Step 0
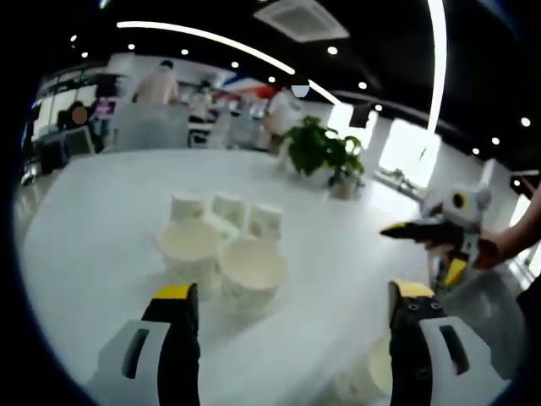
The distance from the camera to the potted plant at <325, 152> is 0.685 m.
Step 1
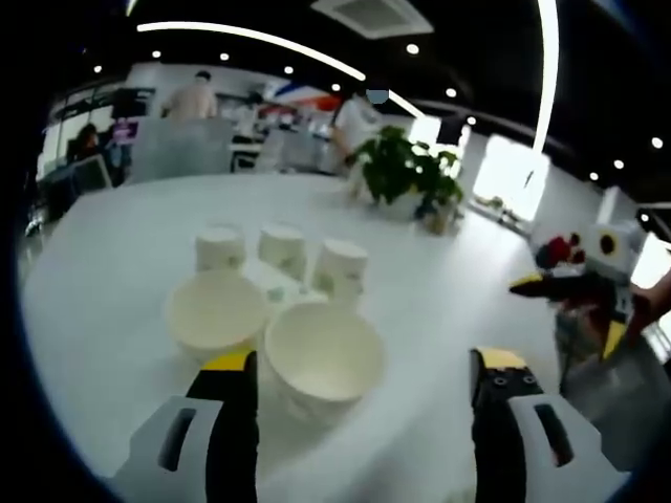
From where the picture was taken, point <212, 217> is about 0.407 m away.
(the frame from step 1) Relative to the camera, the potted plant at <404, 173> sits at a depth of 0.619 m.
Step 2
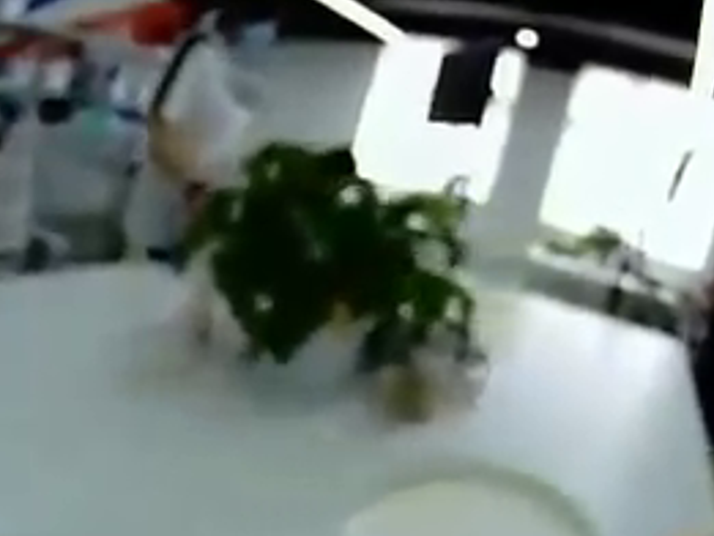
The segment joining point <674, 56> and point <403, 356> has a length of 4.607 m.
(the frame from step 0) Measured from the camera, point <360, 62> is 2.488 m away.
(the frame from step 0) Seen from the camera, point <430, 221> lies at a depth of 0.241 m.
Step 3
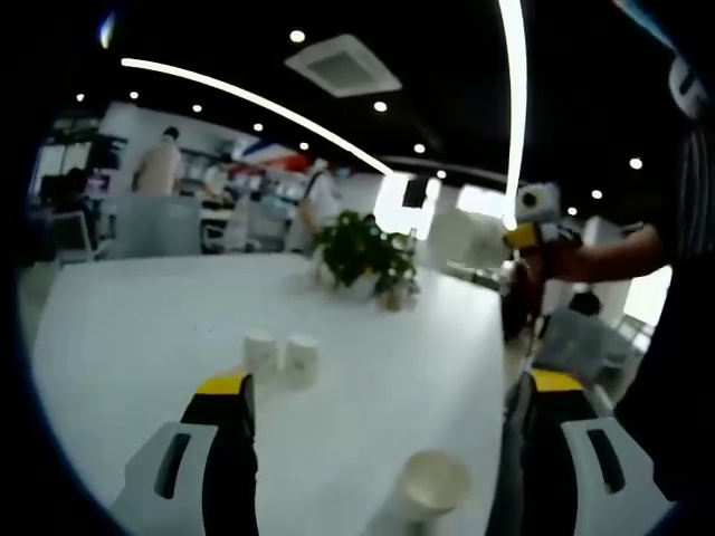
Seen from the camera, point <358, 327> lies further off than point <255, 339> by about 0.334 m.
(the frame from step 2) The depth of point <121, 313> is 0.905 m.
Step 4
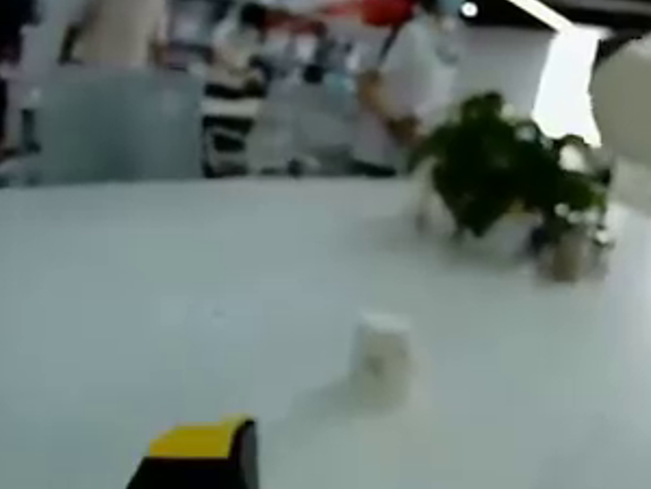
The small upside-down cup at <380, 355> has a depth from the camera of 0.403 m.
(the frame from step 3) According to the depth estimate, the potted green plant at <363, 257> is 0.785 m from the camera.
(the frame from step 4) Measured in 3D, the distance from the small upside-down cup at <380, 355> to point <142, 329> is 0.277 m.
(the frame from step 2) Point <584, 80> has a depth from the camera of 4.771 m.
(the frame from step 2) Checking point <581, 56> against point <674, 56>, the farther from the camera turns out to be point <581, 56>.
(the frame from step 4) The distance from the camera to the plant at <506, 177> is 0.746 m.
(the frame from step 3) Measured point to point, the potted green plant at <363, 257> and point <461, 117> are 3.143 m apart.
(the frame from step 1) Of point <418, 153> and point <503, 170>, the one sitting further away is point <503, 170>.
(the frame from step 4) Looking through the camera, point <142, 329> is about 0.492 m away.
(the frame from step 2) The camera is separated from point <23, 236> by 1.892 m.
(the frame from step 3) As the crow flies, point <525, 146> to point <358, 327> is 3.725 m.
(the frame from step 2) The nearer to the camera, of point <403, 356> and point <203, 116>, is point <403, 356>.
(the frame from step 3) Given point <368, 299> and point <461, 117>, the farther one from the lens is point <461, 117>.
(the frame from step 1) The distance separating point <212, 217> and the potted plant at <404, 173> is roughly 0.526 m.
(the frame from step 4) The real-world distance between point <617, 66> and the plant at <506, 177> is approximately 0.630 m.
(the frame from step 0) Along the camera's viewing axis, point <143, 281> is 0.170 m out.
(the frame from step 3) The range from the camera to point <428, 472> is 0.157 m.
